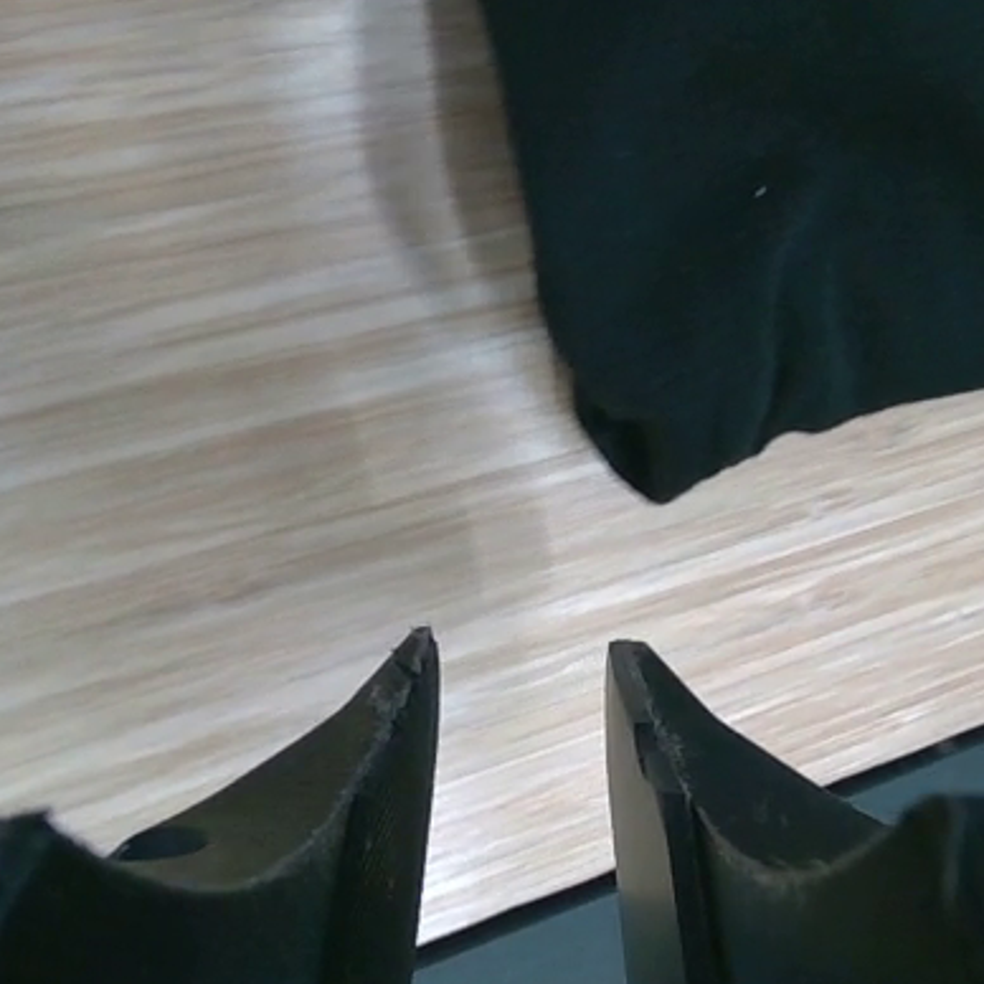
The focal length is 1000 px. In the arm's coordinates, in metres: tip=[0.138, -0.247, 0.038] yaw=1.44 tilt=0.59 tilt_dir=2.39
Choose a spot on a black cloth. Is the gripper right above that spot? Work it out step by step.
Black cloth: at (848, 168)
Spot straight below the gripper: (466, 576)
Offset right in the picture ~ 0.064 m
Offset up in the picture ~ 0.067 m
Picture right, in the arm's axes = (cos(yaw), sin(yaw)) = (cos(1.44), sin(1.44)) = (0.130, 0.991)
Picture up, in the arm's axes = (-sin(yaw), cos(yaw)) = (-0.991, 0.130)
Move = offset right * picture right + offset up * picture up = 0.064 * (0.130, 0.991) + 0.067 * (-0.991, 0.130) = (-0.058, 0.072) m
Target = tip + move = (0.138, -0.247) + (-0.058, 0.072) = (0.080, -0.175) m
Length of the move = sqrt((-0.058)**2 + 0.072**2) = 0.092 m
Lined up (within 0.02 m)? 0.092 >= 0.02, so no
